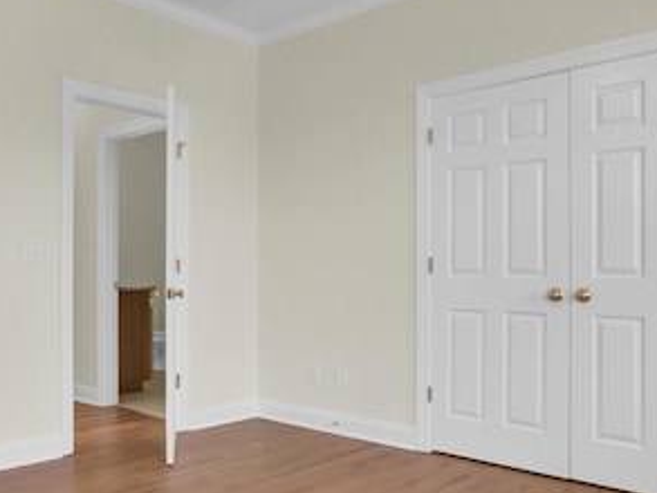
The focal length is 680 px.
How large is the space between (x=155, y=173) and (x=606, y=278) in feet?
15.7

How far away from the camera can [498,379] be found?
3794 millimetres

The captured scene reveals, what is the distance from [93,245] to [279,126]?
68.8 inches

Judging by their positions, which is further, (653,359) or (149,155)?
(149,155)

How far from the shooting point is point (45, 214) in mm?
3667

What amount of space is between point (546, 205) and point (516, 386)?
3.17ft

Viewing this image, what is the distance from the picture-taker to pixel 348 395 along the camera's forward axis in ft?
14.5

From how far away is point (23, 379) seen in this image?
3.51 m

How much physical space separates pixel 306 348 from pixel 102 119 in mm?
2395

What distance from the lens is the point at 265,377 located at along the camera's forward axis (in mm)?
4881

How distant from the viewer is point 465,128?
3994 mm

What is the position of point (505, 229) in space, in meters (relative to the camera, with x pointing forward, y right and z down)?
(3.82, 0.93, -0.08)

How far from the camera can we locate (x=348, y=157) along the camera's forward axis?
14.8 feet

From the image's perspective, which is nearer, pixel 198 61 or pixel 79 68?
pixel 79 68

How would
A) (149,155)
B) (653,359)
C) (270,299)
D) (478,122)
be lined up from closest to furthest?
(653,359), (478,122), (270,299), (149,155)

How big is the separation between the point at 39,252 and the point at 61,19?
52.7 inches

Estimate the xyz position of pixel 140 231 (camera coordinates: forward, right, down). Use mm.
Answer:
(6682, -1917, -142)

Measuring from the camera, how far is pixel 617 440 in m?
3.41

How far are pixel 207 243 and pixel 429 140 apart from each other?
5.31 feet

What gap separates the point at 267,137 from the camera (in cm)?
499

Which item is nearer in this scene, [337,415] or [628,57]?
[628,57]

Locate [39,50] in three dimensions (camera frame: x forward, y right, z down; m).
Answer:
(3.68, -1.62, -1.09)

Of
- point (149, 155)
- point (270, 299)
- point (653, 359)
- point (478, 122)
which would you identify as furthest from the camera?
point (149, 155)
